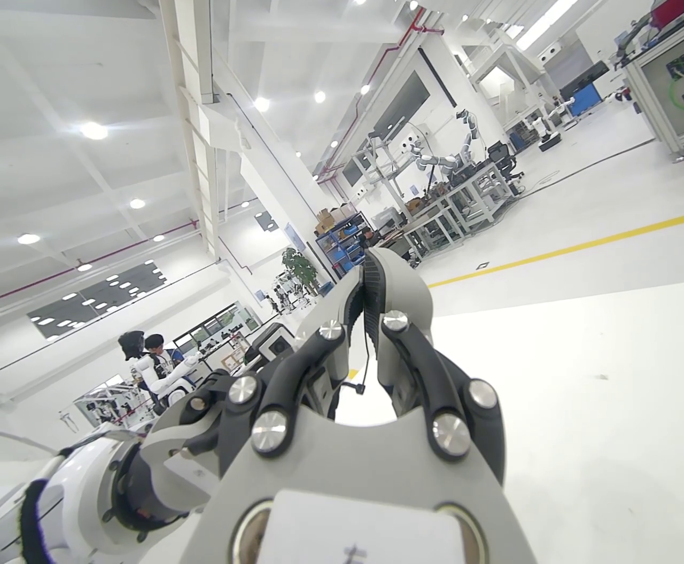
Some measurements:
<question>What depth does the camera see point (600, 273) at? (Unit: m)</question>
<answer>1.493 metres, roughly.</answer>
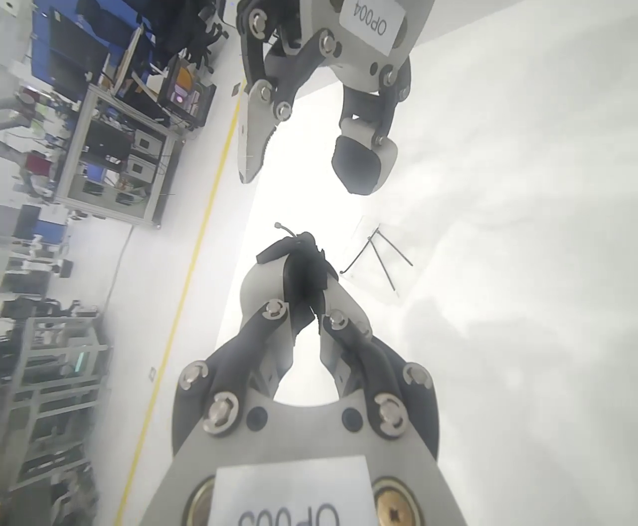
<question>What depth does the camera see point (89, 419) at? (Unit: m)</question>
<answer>3.009 metres, roughly.</answer>
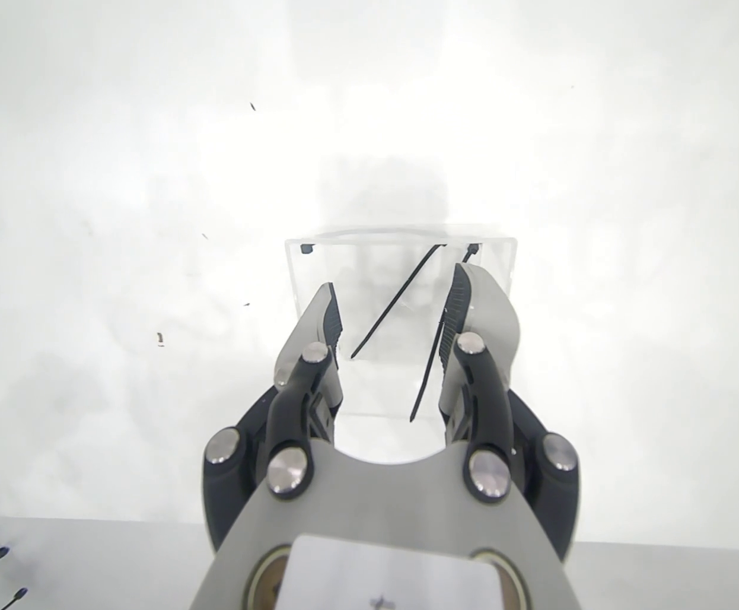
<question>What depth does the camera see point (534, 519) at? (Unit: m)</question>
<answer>0.053 metres, roughly.</answer>
